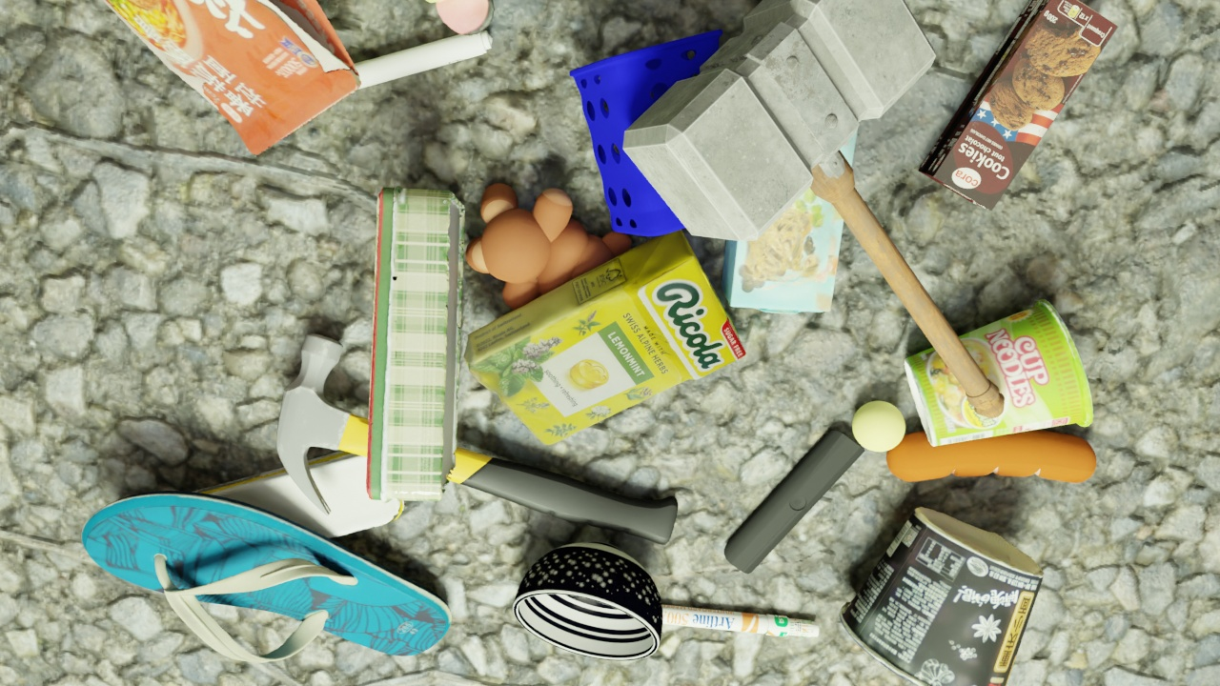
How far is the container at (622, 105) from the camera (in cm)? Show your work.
Opposite edges: (650, 46), (650, 237)
Physical size: about 12.8 cm
Apparent size = 237 - 46 = 191 px
Focal length: about 870 px
Depth = focal length * physical size / apparent size = 870 * 12.8 / 191 = 58.3 cm
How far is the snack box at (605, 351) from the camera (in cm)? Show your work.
Opposite edges: (484, 387), (706, 276)
Physical size: about 18.2 cm
Apparent size = sqrt((706 - 484)^2 + (387 - 276)^2) = 248 px
Depth = focal length * physical size / apparent size = 870 * 18.2 / 248 = 63.8 cm
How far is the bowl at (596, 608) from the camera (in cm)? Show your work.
Opposite edges: (512, 605), (663, 605)
Physical size: about 12.3 cm
Apparent size = 663 - 512 = 151 px
Depth = focal length * physical size / apparent size = 870 * 12.3 / 151 = 70.9 cm
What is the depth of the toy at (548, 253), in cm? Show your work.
Opposite edges: (467, 245), (631, 245)
Physical size: about 12.0 cm
Apparent size = 631 - 467 = 164 px
Depth = focal length * physical size / apparent size = 870 * 12.0 / 164 = 63.7 cm
